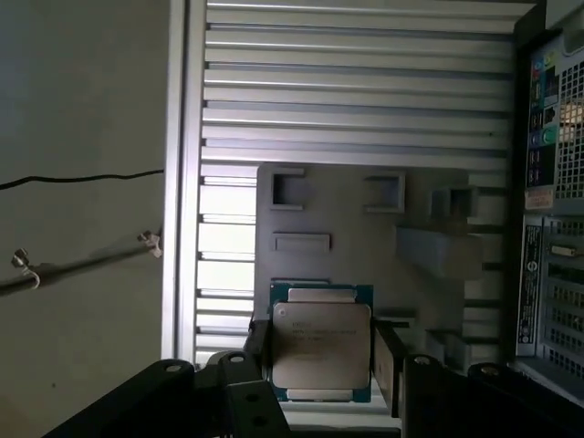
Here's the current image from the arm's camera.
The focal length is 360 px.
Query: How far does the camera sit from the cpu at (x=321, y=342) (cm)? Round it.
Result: About 16 cm from the camera.
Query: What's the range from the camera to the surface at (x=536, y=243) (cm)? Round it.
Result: That's 35 cm.
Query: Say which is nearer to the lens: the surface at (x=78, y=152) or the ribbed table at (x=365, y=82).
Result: The ribbed table at (x=365, y=82), by the look of it.
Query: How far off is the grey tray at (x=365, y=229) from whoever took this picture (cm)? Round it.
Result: Roughly 37 cm.
